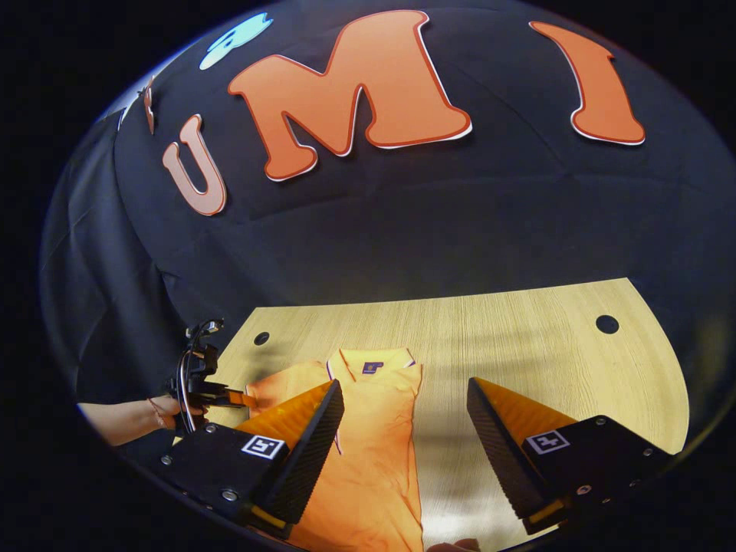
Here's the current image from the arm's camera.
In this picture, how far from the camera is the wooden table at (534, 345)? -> Somewhere near 34.4 cm.
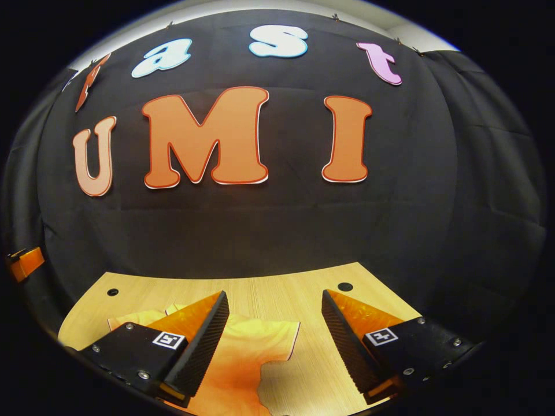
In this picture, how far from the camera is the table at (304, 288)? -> Somewhere near 54.2 cm.
